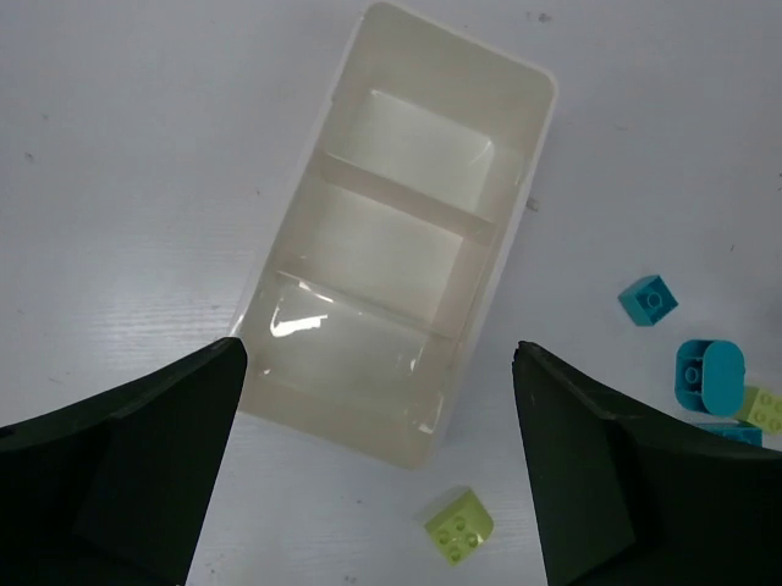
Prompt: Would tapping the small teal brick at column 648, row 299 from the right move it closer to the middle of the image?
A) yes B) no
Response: A

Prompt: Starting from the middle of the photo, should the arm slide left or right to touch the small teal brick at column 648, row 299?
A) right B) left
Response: A

